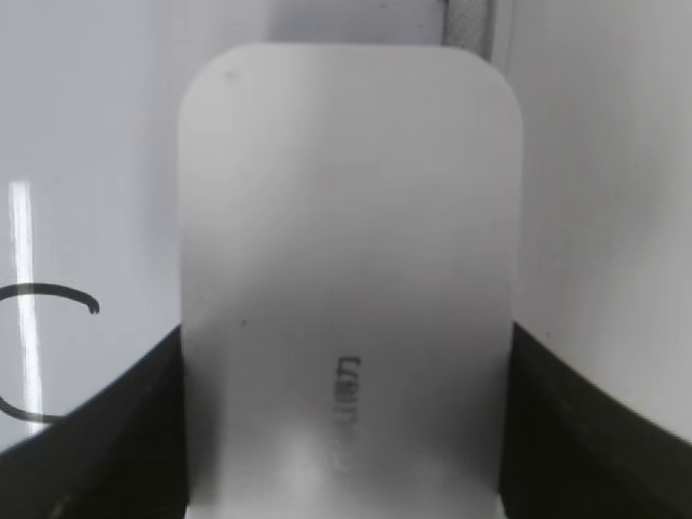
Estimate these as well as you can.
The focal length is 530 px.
<question>Is the eraser at pixel (346, 216) nearer to the point the photo was taken from than point (575, 121)? Reply YES or NO.</question>
<answer>YES</answer>
<question>Point (670, 346) is further than point (425, 436) by how much (mm)? Roughly is fine.</question>
<answer>63 mm behind.</answer>
<question>Estimate how far from the lens point (151, 366) is. Report lengths in mm. Roughly is fine.</question>
<answer>93 mm.</answer>
<question>What's the depth of point (619, 112) in this frame (mm)? Roughly is fine.</question>
<answer>It's roughly 152 mm from the lens.</answer>
<question>Give the 3D distance separating point (619, 112) and point (670, 346). Report lengths in mm. Roughly is fine.</question>
<answer>73 mm</answer>
<question>Depth of point (598, 480) from the viewer (mm)? Roughly is fine.</question>
<answer>Looks like 68 mm.</answer>
<question>From where this photo was taken, how far away is point (568, 467) (mm)? Roughly is fine.</question>
<answer>About 77 mm from the camera.</answer>
<question>Distance from point (151, 366) to the eraser at pixel (346, 216) (mm)? Roughly is fine.</question>
<answer>43 mm</answer>
